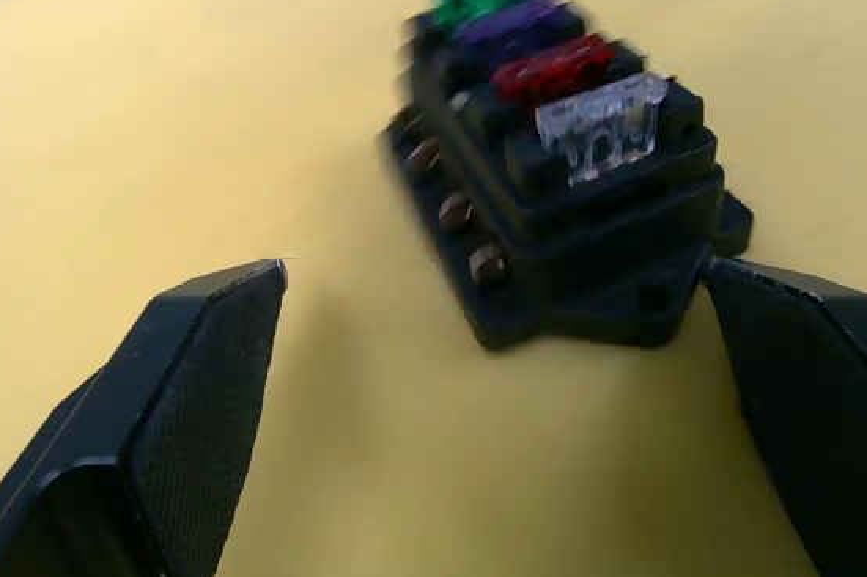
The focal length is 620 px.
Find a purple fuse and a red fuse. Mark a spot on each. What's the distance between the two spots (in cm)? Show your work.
Purple fuse: at (531, 25), depth ≈ 11.6 cm
Red fuse: at (567, 69), depth ≈ 10.2 cm
Gap in the image plane ≈ 1.3 cm
Depth gap = 11.6 − 10.2 = 1.4 cm
Straight-line distance = √(gap in the image plane² + depth gap²) = √(1.3² + 1.4²) = 1.9 cm
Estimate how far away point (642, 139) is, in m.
0.10
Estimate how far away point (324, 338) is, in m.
0.11
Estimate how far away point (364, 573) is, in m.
0.08
